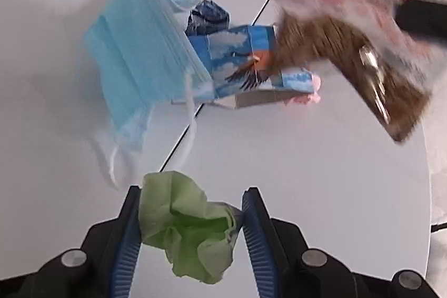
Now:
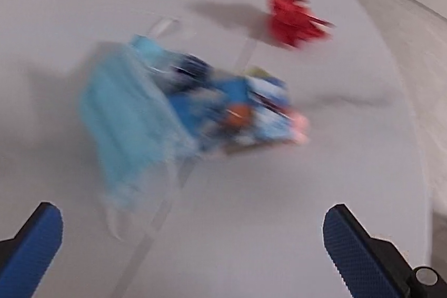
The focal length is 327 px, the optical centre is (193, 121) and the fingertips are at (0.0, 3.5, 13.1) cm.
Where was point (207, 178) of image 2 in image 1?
[215, 128]
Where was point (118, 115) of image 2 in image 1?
[134, 43]
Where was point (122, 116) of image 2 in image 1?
[139, 44]
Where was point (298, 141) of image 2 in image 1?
[311, 102]
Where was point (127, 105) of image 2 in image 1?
[145, 34]
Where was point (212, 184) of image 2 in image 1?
[220, 134]
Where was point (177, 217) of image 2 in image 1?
[186, 162]
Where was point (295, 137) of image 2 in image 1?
[312, 93]
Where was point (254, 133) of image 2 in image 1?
[274, 81]
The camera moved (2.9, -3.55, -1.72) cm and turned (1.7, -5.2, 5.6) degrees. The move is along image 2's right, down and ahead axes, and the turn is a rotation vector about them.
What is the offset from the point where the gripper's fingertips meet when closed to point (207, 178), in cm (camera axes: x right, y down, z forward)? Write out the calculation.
Same point in image 1: (215, 128)
Lens distortion: small
With the camera's turn undone = (215, 128) rotated by (-1.7, 5.2, -5.6) degrees = (246, 134)
Parallax in y = 134 − 178 = -44 px
Pixels from centre = 134 − 121 = 13 px
Depth = (focal length × move down − pixels from centre × move ahead) ÷ parallax = (327 × (-3.55) − 13 × (-1.72)) ÷ (-44) = (-1160.85 − (-22.36)) ÷ (-44) = -1138.49 ÷ (-44) = 25.9 cm
Right of the camera = (x − centre x) × depth ÷ focal length = (207 − 193) × 25.9 ÷ 327 = 1.1 cm
Down from the camera = (y − centre y) × depth ÷ focal length = (178 − 121) × 25.9 ÷ 327 = 4.5 cm
Offset = (right, down, depth) − fingertips = (1.1, 4.5, 25.9) − (0.0, 3.5, 13.1) = (1.1, 1.0, 12.8) cm
Between the fingers? no
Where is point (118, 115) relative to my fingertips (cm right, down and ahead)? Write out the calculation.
Same point in image 1: (134, 43)
Lens distortion: small
With the camera's turn undone = (134, 43) rotated by (-1.7, 5.2, -5.6) degrees = (158, 59)
Parallax in y = 59 − 115 = -56 px
Pixels from centre = 59 − 121 = -62 px
Depth = (focal length × move down − pixels from centre × move ahead) ÷ parallax = (327 × (-3.55) − (-62) × (-1.72)) ÷ (-56) = (-1160.85 − 106.64) ÷ (-56) = -1267.49 ÷ (-56) = 22.6 cm
Right of the camera = (x − centre x) × depth ÷ focal length = (118 − 193) × 22.6 ÷ 327 = -5.2 cm
Down from the camera = (y − centre y) × depth ÷ focal length = (115 − 121) × 22.6 ÷ 327 = -0.4 cm
Offset = (right, down, depth) − fingertips = (-5.2, -0.4, 22.6) − (0.0, 3.5, 13.1) = (-5.2, -3.9, 9.5) cm
Between the fingers? no
